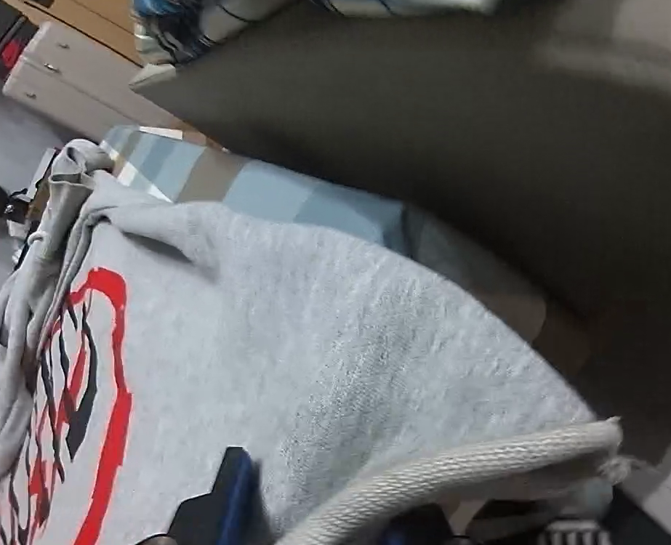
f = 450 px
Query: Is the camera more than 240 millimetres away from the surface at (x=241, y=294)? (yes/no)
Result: No
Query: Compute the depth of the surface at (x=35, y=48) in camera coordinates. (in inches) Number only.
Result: 40.1
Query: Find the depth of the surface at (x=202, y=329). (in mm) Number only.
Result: 166
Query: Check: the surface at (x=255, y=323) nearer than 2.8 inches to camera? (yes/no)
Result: No
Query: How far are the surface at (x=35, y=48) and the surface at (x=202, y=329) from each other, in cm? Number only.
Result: 140.3
